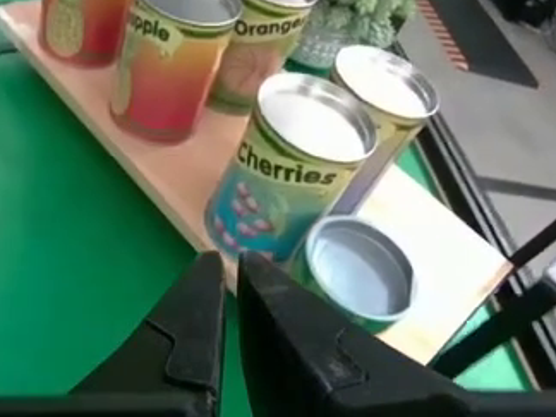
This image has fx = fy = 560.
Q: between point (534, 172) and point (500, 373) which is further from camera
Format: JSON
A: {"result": "point (534, 172)"}
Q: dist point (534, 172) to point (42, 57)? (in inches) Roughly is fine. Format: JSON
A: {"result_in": 90}
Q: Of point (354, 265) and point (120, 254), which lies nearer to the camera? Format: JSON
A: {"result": "point (354, 265)"}
